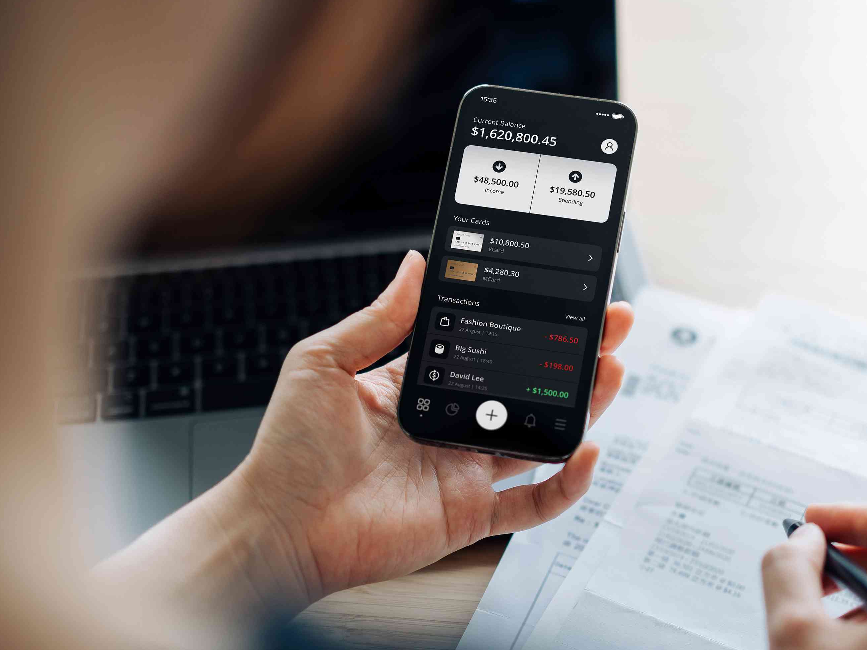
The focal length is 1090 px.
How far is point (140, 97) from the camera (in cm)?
54.9
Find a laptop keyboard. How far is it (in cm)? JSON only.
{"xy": [200, 333], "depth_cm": 54.7}
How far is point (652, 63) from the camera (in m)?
0.676
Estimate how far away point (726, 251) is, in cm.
59.2
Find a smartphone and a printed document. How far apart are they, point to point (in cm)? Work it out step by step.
Smartphone: pixel (518, 274), depth ≈ 46.8 cm
Printed document: pixel (620, 451), depth ≈ 50.8 cm
Gap in the image plane ≈ 9.1 cm
Depth gap = 50.8 - 46.8 = 4.0 cm
Total distance = √(gap in the image plane² + depth gap²) = √(9.1² + 4.0²) = 9.9 cm
